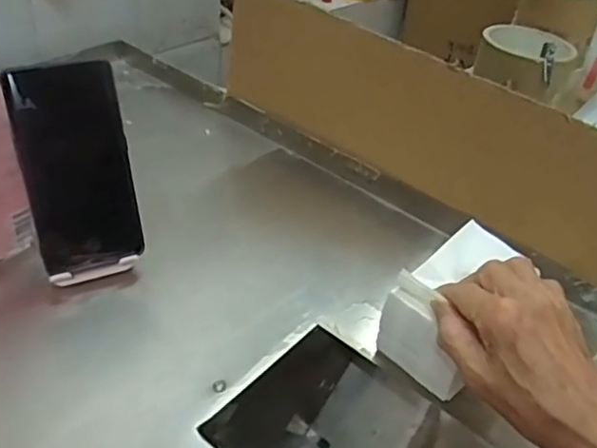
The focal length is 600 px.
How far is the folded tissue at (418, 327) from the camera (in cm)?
42.2
